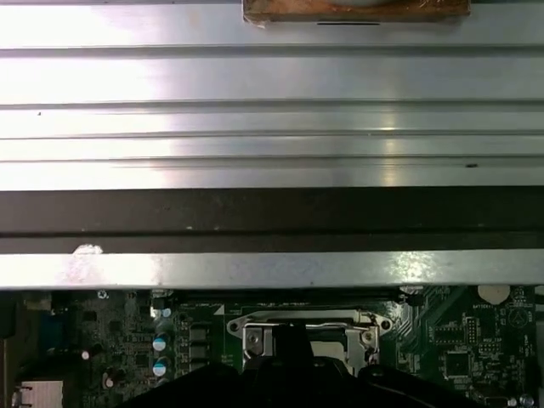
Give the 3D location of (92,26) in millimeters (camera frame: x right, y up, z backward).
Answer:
(-127, 128, -237)

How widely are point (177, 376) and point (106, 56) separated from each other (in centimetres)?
22.1

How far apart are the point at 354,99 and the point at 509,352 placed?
0.632 feet

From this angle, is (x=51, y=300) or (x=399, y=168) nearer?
(x=51, y=300)

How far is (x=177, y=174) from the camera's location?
0.241 metres

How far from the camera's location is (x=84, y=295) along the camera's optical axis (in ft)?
0.687

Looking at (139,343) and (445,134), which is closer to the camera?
(139,343)

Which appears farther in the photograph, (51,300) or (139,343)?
(139,343)

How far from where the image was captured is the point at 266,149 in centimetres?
24.1

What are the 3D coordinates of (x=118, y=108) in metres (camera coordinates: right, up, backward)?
(-0.107, 0.070, -0.237)

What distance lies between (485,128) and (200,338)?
244mm

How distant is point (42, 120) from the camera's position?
236mm

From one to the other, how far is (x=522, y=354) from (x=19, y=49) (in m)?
0.394

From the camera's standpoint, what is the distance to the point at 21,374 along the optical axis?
0.183 m

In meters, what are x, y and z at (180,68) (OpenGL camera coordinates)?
(-0.063, 0.098, -0.237)

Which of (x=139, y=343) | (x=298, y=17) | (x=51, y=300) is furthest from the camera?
(x=298, y=17)

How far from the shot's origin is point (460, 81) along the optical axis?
0.238 metres

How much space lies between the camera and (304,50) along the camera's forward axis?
0.780ft

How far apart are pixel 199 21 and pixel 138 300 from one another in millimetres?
195

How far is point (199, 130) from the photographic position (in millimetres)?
240

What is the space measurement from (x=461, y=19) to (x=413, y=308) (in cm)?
20.5

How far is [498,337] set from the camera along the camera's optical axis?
210 mm

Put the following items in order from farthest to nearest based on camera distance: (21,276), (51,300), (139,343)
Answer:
(139,343)
(51,300)
(21,276)
